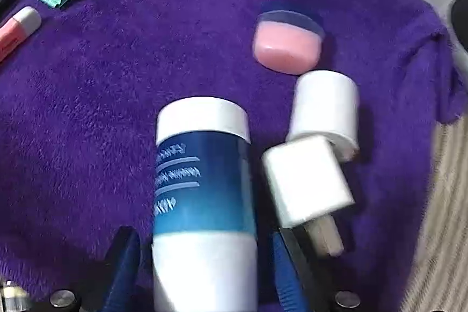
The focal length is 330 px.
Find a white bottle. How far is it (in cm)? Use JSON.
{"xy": [205, 247], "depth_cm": 9.6}
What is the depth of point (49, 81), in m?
0.164
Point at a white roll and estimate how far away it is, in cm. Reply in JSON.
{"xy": [324, 95], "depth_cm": 12.8}
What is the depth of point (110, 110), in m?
0.156
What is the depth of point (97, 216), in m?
0.135
